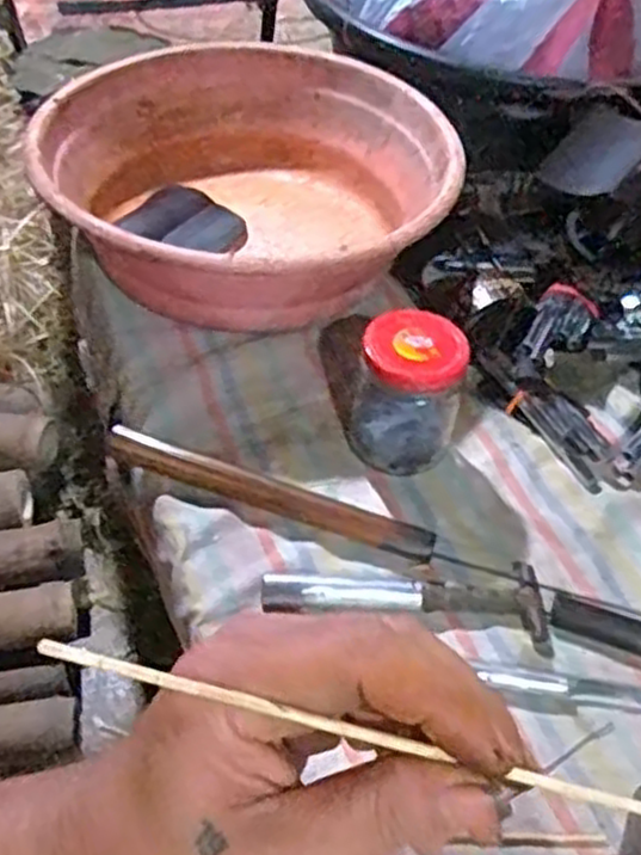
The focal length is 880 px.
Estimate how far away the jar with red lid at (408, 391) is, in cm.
56.2
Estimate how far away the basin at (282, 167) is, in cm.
69.8
